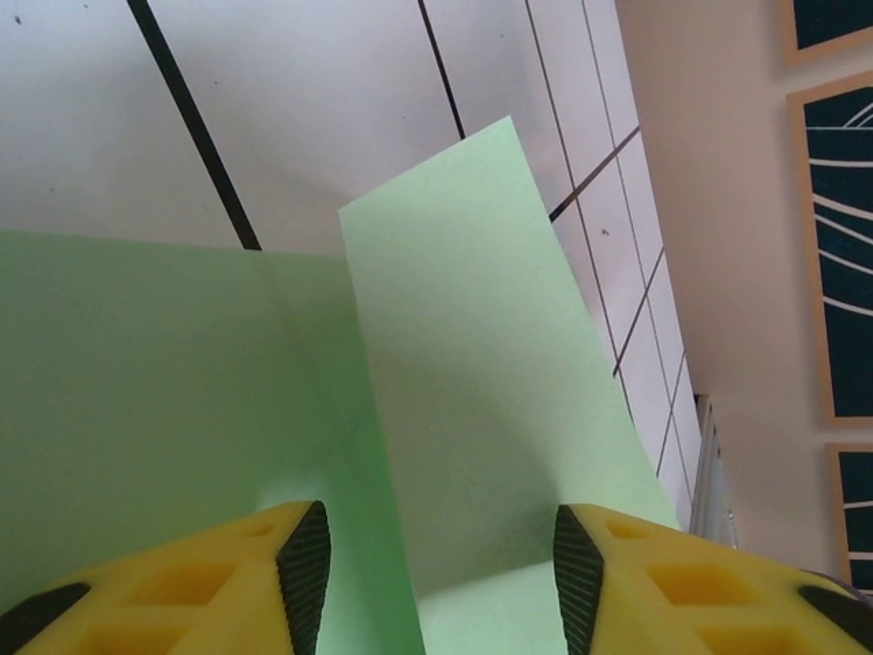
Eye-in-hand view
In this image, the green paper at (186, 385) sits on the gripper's left.
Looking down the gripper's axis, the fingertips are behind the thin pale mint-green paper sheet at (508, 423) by 0.007 m.
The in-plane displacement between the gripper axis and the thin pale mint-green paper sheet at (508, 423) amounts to 0.011 m right and 0.017 m up.
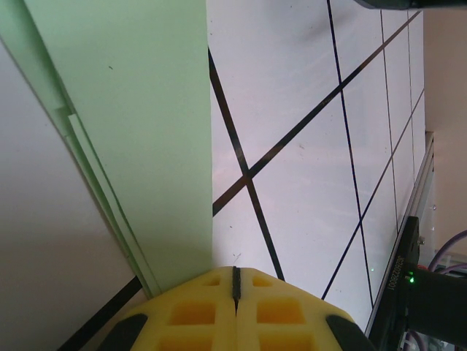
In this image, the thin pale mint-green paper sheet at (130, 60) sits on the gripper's left.
